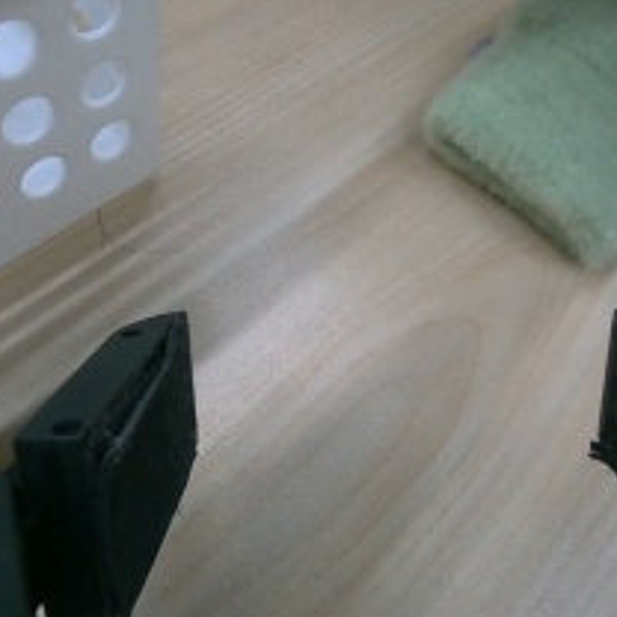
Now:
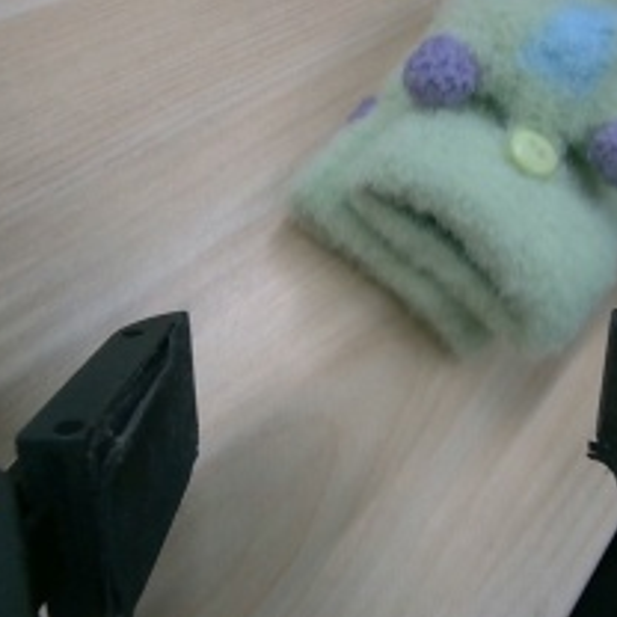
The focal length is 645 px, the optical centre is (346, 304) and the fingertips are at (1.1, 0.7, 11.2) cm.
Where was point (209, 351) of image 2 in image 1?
[357, 264]
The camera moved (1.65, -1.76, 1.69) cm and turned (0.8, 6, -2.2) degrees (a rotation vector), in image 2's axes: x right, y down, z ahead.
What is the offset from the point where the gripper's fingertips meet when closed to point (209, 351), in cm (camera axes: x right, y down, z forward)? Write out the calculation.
Match in image 1: (357, 264)
Lens distortion: small
Without the rotation = (357, 264) rotated by (-0.8, -6, 2.2) degrees = (291, 272)
Parallax in x = 291 - 209 = 82 px
Pixels from centre = 291 - 346 = -55 px
Depth = (focal length · move right - pixels from centre · move ahead) / parallax = (645 · 1.65 - (-55) · 1.69) / 82 = (1064.25 - (-92.95)) / 82 = 1157.2 / 82 = 14.1 cm
Right of the camera = (x - centre x) · depth / focal length = (209 - 346) · 14.1 / 645 = -3.0 cm
Down from the camera = (y - centre y) · depth / focal length = (351 - 304) · 14.1 / 645 = 1.0 cm
Offset = (right, down, depth) - fingertips = (-3.0, 1.0, 14.1) - (1.1, 0.7, 11.2) = (-4.1, 0.3, 2.9) cm
Between the fingers? no
